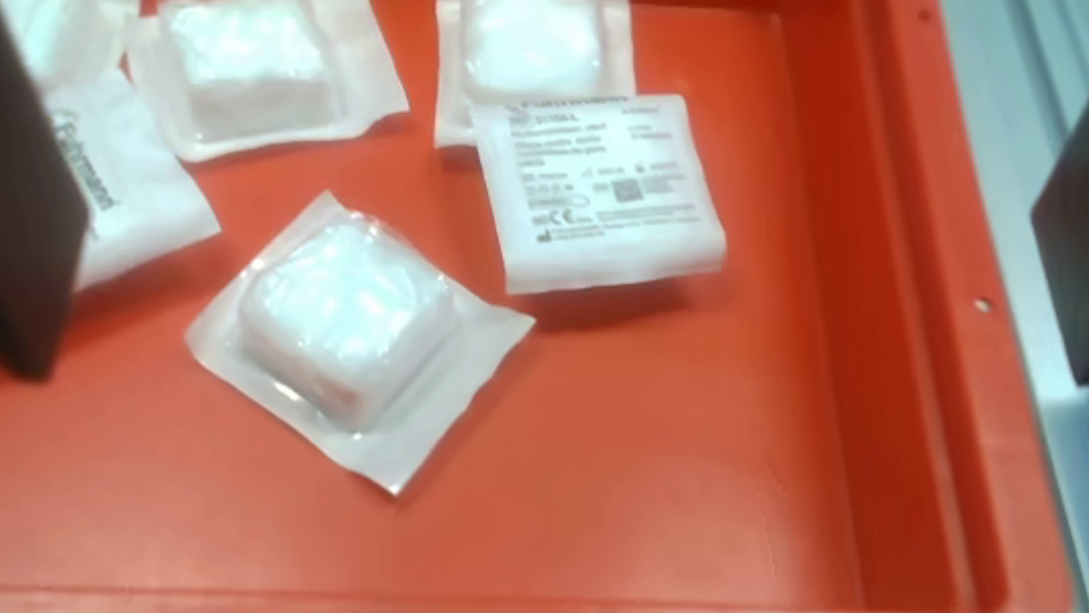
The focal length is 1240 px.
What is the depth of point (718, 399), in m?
0.395
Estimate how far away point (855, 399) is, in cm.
38.1
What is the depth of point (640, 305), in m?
0.409
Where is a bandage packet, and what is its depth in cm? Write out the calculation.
Pixel: (342, 329)
Opposite edges: (290, 424), (416, 250)
Apparent size = √((416 − 290)² + (424 − 250)²) = 215 px
True size ≈ 6.5 cm
Depth = focal length × true size / apparent size = 1240 × 6.5 / 215 = 37.5 cm
